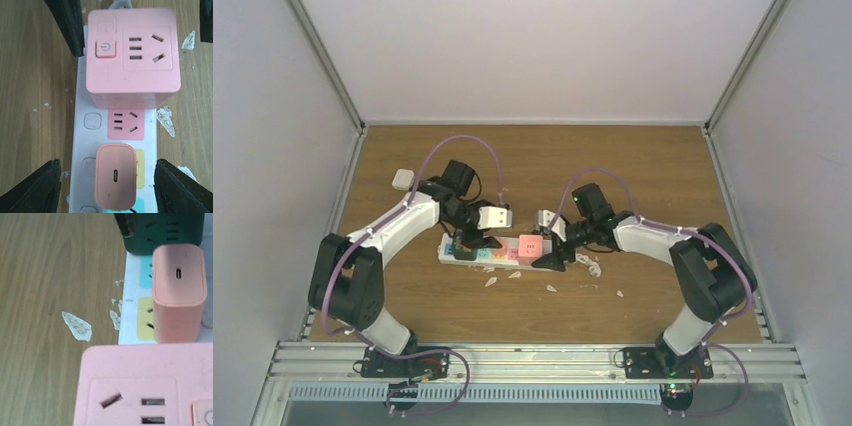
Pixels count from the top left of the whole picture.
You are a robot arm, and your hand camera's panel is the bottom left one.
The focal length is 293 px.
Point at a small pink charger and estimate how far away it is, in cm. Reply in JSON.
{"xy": [180, 291], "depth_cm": 14.5}
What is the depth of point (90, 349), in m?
0.11
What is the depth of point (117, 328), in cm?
22.3
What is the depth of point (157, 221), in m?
0.19
